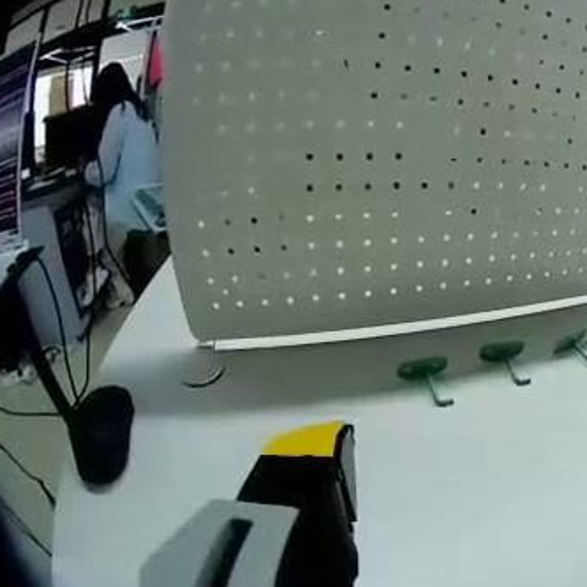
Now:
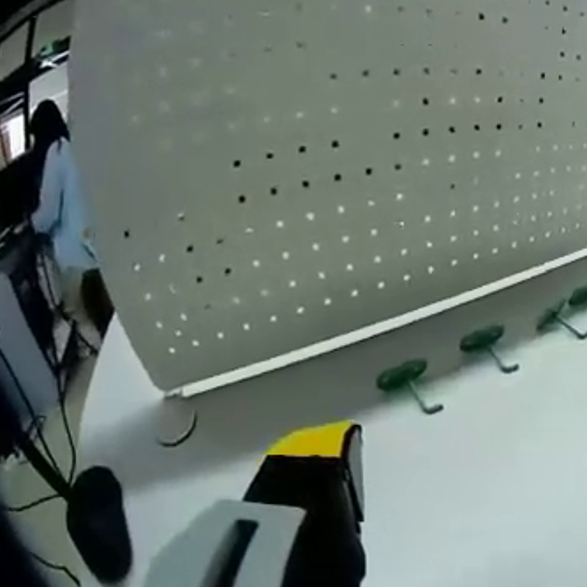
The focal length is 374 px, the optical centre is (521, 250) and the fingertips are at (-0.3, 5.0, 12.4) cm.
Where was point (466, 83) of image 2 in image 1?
[521, 120]
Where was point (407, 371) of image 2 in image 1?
[428, 366]
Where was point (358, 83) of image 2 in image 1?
[425, 106]
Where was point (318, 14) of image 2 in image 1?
[394, 38]
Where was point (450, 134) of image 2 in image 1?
[501, 165]
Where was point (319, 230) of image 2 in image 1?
[373, 228]
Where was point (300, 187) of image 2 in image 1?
[362, 188]
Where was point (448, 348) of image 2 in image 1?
[469, 353]
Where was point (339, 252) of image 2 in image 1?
[387, 251]
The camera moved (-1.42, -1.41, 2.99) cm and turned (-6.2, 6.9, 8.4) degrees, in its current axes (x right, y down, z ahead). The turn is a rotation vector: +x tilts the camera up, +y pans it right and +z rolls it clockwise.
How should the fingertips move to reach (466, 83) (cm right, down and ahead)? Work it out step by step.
Same point in image 1: (521, 120)
Lens distortion: too large to triangulate
Estimated depth ≈ 29.8 cm
Right of the camera ≈ -4.7 cm
Down from the camera ≈ -14.5 cm
From the fingertips = (right, down, depth) − fingertips = (-4.7, -14.5, 29.8) − (-0.3, 5.0, 12.4) = (-4.4, -19.5, 17.4) cm
Is that point where the fingertips would close? no
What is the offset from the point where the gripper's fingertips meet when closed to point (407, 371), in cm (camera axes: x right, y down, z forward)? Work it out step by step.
Same point in image 1: (428, 366)
Lens distortion: noticeable, but triangulation still works here
Without the rotation = (428, 366) rotated by (6.2, -6.9, -8.4) degrees = (398, 342)
Shift in y = 342 − 371 = -29 px
Pixels from centre = 342 − 250 = 92 px
Depth = (focal length × move down − pixels from centre × move ahead) ÷ shift = (374 × (-1.41) − 92 × 2.99) ÷ (-29) = (-527.34 − 275.08) ÷ (-29) = -802.42 ÷ (-29) = 27.7 cm
Right of the camera ≈ -9.0 cm
Down from the camera ≈ 9.6 cm
From the fingertips = (right, down, depth) − fingertips = (-9.0, 9.6, 27.7) − (-0.3, 5.0, 12.4) = (-8.7, 4.6, 15.3) cm
Is that point where the fingertips would close? no
